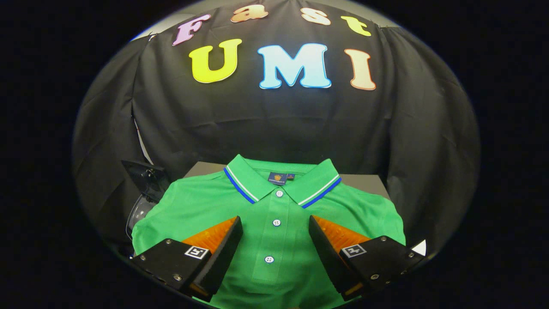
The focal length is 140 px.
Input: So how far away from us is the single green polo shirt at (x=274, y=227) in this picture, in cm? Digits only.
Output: 14.5
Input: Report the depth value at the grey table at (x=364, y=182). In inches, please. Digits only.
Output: 8.4
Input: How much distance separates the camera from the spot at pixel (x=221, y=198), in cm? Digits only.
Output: 18.7
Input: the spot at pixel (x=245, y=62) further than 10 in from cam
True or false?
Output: true
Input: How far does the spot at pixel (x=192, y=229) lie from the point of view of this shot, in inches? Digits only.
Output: 5.3
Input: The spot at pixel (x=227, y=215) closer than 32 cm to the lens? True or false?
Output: true
